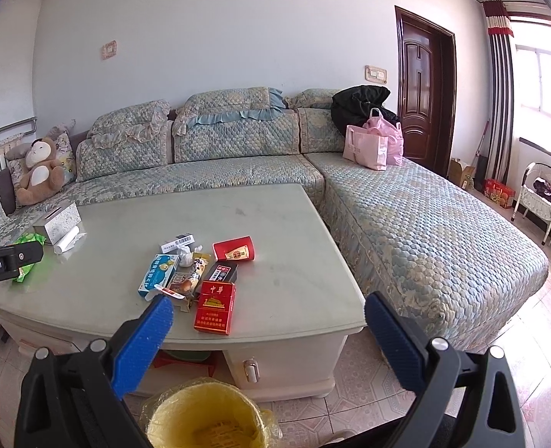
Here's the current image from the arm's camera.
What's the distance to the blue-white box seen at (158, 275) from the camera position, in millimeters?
approx. 443 millimeters
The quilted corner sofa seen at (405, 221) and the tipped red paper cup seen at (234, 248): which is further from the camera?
the quilted corner sofa
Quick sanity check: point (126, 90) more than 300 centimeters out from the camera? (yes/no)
no
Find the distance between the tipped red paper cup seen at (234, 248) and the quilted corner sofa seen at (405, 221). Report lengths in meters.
approx. 0.642 meters
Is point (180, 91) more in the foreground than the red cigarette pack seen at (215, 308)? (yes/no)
no
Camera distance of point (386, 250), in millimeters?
approx. 682 millimeters
